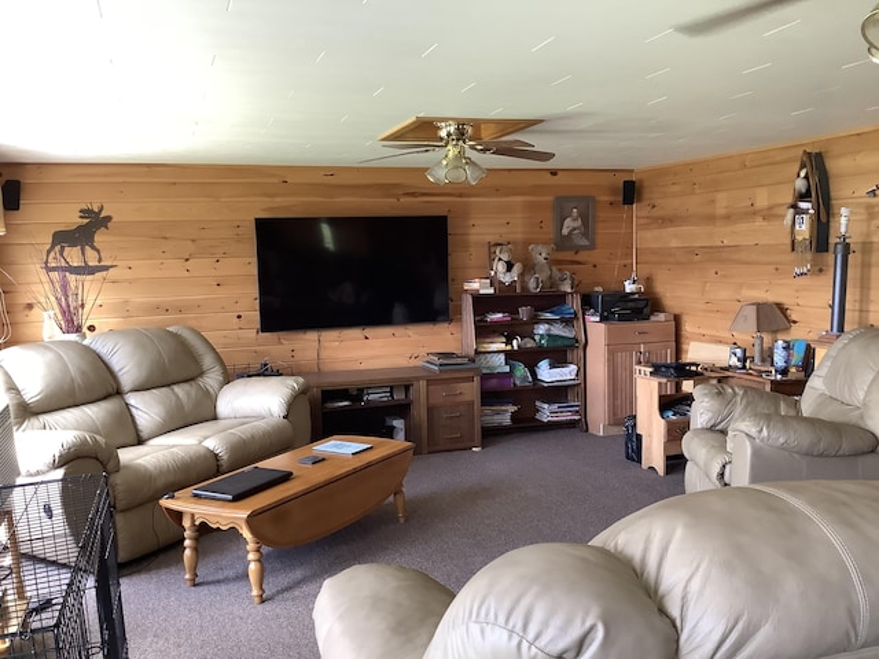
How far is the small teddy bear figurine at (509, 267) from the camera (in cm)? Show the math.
Endpoints: (506, 243), (506, 285)
Actual size ≈ 34.1 cm
Apparent size = 285 − 243 = 42 px
Focal length ≈ 730 px
Distance = focal length × actual size ÷ apparent size = 730 × 34.1 ÷ 42 = 592.7 cm
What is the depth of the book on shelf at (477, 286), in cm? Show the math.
Endpoints: (462, 287), (494, 287)
Actual size ≈ 25.0 cm
Apparent size = 494 − 462 = 32 px
Distance = focal length × actual size ÷ apparent size = 730 × 25.0 ÷ 32 = 570.3 cm
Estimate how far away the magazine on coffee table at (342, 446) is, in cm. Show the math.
Endpoints: (316, 444), (367, 450)
Actual size ≈ 27.9 cm
Apparent size = √((367 − 316)² + (450 − 444)²) = 51 px
Distance = focal length × actual size ÷ apparent size = 730 × 27.9 ÷ 51 = 399.4 cm
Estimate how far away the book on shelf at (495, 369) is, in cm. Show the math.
Endpoints: (481, 370), (509, 368)
Actual size ≈ 22.9 cm
Apparent size = √((509 − 481)² + (370 − 368)²) = 28 px
Distance = focal length × actual size ÷ apparent size = 730 × 22.9 ÷ 28 = 597.0 cm
